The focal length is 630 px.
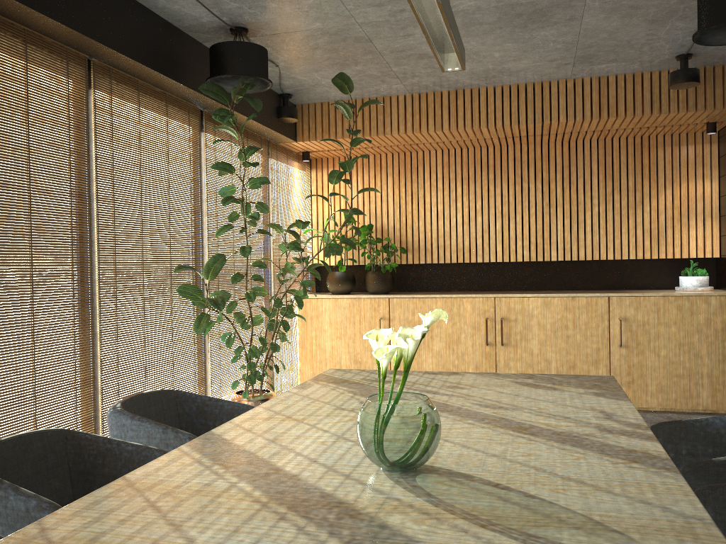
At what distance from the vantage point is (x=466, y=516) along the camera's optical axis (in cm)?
174

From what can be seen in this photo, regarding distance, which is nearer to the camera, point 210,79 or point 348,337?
point 210,79

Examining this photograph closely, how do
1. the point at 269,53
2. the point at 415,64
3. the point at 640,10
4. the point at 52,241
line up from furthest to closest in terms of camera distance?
the point at 415,64, the point at 269,53, the point at 640,10, the point at 52,241

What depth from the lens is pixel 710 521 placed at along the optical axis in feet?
5.49

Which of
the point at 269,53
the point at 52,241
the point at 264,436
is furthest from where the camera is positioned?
the point at 269,53

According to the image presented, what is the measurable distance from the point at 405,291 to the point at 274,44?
12.9ft

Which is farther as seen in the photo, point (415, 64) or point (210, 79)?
point (415, 64)

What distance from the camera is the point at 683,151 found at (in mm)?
7183

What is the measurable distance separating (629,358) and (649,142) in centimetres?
253

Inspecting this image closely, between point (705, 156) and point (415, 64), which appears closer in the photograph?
point (415, 64)

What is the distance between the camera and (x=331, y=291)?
7888 millimetres

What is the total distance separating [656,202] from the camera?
23.8 feet

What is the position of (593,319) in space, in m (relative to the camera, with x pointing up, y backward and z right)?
(-0.52, -6.90, 2.52)

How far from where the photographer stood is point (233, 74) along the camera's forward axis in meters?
4.67

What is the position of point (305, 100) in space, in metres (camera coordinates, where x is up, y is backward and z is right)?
(1.92, -7.03, -0.64)

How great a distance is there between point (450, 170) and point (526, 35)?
2819mm

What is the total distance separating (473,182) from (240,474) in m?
6.22

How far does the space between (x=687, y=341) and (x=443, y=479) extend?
560 centimetres

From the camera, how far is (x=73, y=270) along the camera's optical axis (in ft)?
13.3

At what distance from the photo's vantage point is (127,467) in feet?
9.10

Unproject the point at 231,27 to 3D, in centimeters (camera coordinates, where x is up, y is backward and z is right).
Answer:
(186, -478, -100)

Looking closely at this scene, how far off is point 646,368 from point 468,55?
3.82 m

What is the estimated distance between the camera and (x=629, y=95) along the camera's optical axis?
6275 millimetres
